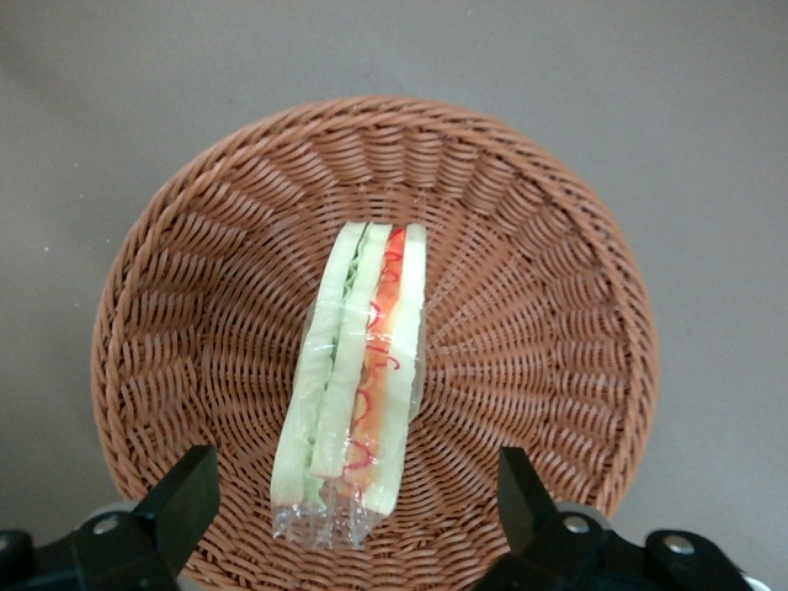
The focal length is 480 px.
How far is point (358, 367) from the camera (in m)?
0.205
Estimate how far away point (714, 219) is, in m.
0.300
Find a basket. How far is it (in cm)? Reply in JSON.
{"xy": [543, 344], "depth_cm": 29.3}
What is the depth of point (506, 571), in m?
0.083
